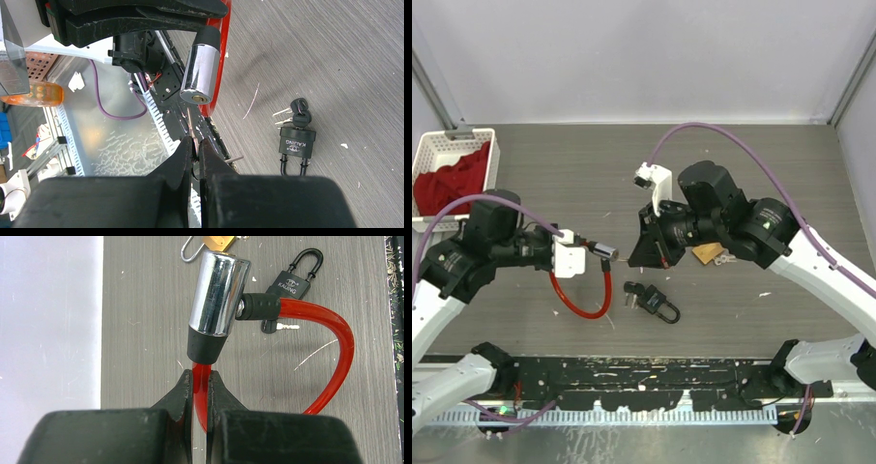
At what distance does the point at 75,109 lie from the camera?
701mm

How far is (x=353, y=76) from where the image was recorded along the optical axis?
338 millimetres

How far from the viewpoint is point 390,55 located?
1.040 ft

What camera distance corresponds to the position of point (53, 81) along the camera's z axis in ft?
2.535

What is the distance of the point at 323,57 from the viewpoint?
35.9 cm

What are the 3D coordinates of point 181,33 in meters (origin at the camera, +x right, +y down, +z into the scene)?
(-0.045, -0.207, 0.508)

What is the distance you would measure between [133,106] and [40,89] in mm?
350

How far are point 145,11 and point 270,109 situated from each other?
0.311 metres

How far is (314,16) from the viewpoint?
36.9cm

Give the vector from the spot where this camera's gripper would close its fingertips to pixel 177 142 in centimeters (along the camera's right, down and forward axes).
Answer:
(-5.0, 4.5, 34.4)

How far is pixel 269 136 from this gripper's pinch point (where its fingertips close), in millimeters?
285

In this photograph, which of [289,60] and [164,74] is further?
[164,74]

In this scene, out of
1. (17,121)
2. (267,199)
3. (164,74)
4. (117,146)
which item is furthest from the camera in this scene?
(17,121)

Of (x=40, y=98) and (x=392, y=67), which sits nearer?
(x=392, y=67)

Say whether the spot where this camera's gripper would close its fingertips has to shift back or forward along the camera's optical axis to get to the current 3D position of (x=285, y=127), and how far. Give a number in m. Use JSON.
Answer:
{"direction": "forward", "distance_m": 0.219}

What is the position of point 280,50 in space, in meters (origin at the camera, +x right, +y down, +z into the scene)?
(0.157, -0.126, 0.395)

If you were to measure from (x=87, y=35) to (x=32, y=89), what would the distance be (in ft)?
2.208

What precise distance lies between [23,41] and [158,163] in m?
0.421

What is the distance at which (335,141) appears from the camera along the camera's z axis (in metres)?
0.346

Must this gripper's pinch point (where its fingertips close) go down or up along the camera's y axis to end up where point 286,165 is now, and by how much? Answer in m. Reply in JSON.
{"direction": "down", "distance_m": 0.073}

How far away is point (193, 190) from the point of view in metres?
0.118

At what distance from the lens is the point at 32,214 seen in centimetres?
3.0

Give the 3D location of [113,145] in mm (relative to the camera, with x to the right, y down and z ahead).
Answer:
(-251, 86, 600)

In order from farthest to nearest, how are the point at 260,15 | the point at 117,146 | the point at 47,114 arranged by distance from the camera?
the point at 47,114 > the point at 117,146 > the point at 260,15

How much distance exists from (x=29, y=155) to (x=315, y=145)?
2.306 m

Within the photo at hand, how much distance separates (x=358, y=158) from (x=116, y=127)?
1.872 feet

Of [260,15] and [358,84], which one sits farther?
[260,15]
